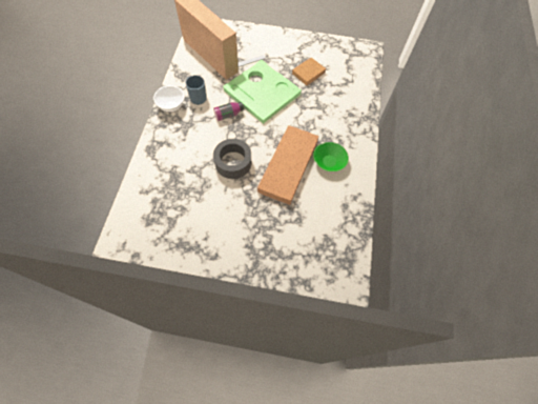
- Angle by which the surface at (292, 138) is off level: 0 deg
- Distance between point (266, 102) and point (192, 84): 9.7 inches
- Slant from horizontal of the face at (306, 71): 0 deg
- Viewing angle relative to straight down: 26 deg
